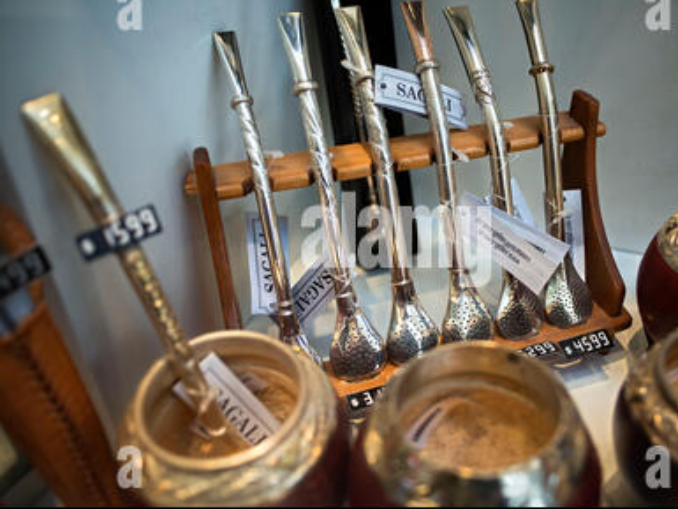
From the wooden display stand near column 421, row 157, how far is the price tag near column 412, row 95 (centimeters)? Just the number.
2.8
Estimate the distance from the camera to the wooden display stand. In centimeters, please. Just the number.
35.9
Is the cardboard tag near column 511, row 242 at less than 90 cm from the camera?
yes
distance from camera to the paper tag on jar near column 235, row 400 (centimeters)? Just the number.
27.5
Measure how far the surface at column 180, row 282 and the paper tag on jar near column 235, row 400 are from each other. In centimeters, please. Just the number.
9.2
